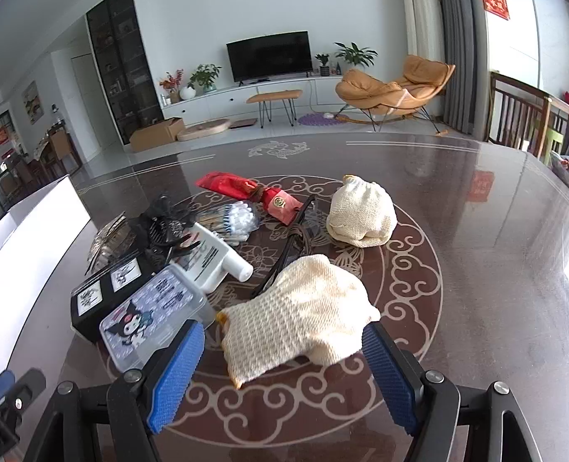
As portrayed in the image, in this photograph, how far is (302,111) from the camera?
255.6cm

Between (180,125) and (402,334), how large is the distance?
3052 millimetres

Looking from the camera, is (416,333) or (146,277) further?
(146,277)

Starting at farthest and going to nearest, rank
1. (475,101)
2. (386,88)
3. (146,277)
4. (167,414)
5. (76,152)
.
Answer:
(76,152) → (475,101) → (386,88) → (146,277) → (167,414)

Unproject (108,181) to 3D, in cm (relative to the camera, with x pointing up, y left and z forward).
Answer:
(13.9, 44.8, 53.6)

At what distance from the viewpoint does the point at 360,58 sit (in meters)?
2.18

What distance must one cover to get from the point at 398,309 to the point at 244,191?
0.21m

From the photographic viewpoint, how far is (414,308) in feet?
0.59

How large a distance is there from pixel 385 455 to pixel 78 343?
0.30 meters

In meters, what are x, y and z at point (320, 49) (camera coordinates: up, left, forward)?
(1.983, -0.382, 2.239)

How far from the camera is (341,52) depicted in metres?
2.23

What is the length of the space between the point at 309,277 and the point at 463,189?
0.30m

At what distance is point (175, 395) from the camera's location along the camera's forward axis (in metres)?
0.07

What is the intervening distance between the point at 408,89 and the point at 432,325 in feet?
6.67

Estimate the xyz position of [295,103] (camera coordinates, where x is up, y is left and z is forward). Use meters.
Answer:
(1.381, -0.116, 2.522)

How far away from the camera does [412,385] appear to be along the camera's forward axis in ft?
0.21

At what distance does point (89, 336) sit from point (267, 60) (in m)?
2.95

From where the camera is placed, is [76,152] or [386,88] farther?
[76,152]

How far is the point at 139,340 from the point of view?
0.496 ft

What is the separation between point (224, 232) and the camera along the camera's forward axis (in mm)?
261

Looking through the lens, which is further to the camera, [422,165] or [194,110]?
[194,110]

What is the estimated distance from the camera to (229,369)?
0.466ft

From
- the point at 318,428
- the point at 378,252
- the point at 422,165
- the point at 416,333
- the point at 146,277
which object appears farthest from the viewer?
the point at 422,165
